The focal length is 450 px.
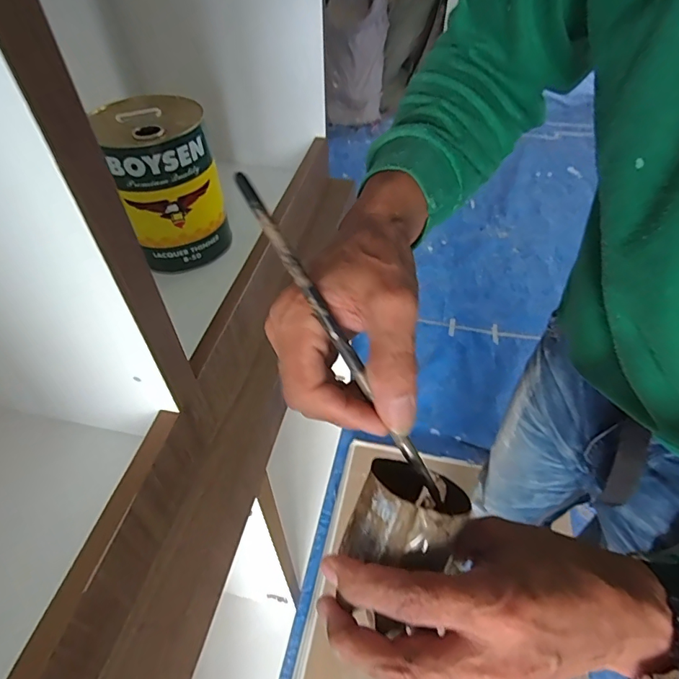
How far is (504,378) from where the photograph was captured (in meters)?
1.590

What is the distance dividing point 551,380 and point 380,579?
1.422 feet

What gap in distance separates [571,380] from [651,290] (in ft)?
0.906

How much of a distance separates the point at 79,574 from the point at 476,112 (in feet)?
1.535

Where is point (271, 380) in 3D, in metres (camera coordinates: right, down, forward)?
(-0.092, 0.055, 0.611)

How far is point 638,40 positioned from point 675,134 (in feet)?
0.158

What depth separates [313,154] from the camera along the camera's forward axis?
81.1 centimetres

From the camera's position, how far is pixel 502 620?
7.92 inches

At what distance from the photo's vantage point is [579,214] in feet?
7.066

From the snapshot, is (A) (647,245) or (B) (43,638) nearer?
(A) (647,245)

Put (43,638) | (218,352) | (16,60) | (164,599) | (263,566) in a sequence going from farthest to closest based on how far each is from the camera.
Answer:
(263,566) → (218,352) → (164,599) → (43,638) → (16,60)

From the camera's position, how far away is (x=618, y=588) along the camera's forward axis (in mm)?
228

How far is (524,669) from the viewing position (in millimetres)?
205

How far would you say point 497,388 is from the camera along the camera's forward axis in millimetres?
1577

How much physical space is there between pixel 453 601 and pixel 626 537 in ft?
1.311

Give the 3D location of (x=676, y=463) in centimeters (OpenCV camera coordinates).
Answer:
(33.3, 12.2, 44.6)

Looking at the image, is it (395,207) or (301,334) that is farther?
(395,207)

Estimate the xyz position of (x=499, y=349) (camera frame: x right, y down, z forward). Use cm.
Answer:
(59.0, 3.6, 166.9)

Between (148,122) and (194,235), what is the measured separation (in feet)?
0.517

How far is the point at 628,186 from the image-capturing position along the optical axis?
0.257m

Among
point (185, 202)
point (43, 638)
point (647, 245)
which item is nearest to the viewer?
point (647, 245)

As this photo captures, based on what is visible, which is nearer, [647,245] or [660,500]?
[647,245]

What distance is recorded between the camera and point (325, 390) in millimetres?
227
